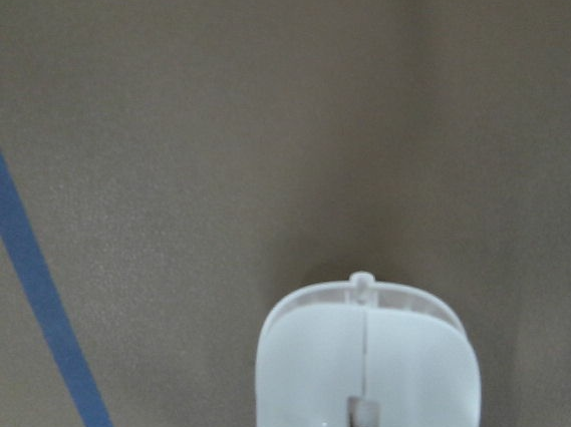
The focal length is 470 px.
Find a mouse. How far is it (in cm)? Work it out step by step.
Position in the image: (365, 377)
Endpoints: (255, 363), (478, 363)
Apparent size = 478 - 255 = 223 px
Real size: about 6.1 cm
Depth = focal length * real size / apparent size = 470 * 6.1 / 223 = 12.9 cm
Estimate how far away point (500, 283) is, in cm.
12.6
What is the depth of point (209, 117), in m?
0.114
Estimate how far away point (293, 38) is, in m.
0.106
